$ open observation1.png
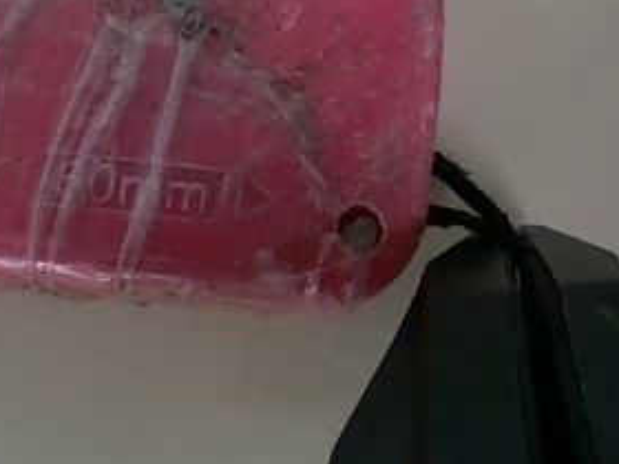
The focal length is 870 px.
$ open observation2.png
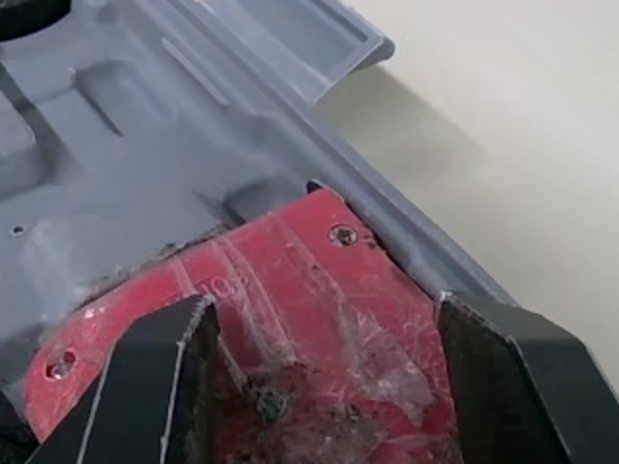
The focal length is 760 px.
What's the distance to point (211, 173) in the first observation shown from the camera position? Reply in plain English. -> Roughly 85 millimeters from the viewpoint.
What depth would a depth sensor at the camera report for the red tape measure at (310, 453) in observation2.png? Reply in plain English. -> The camera is 94 millimeters from the red tape measure at (310, 453) in observation2.png.
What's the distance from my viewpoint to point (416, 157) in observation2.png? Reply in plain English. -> It's roughly 156 millimeters from the lens.
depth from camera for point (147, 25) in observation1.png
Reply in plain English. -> 83 millimeters from the camera.
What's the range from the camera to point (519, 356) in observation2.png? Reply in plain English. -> It's 74 millimeters away.
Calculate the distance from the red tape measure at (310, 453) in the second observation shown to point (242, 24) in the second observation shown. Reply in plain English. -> About 101 millimeters apart.
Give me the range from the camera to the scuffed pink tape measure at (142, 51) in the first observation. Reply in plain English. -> That's 83 millimeters.
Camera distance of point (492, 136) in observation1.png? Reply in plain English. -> Roughly 98 millimeters.
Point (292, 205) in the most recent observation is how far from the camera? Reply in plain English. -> Point (292, 205) in the most recent observation sits about 119 millimeters away.
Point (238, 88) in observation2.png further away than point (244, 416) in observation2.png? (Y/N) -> Y
